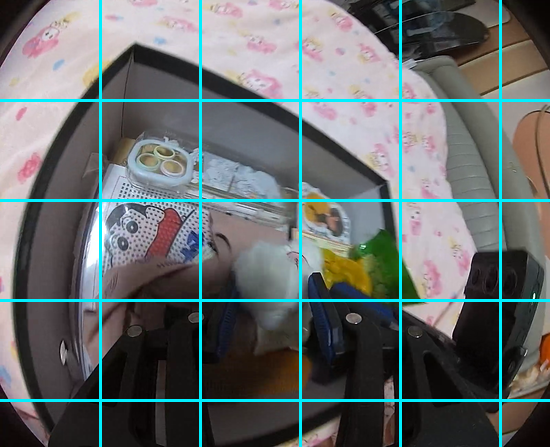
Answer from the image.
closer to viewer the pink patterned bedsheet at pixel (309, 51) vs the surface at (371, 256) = the surface at (371, 256)
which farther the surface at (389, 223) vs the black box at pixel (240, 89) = the surface at (389, 223)
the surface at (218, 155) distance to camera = 197 mm
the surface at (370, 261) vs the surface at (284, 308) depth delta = 113 mm
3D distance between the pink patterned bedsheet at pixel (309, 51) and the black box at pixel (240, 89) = 444 mm
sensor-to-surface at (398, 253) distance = 205 mm
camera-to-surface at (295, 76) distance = 358 mm
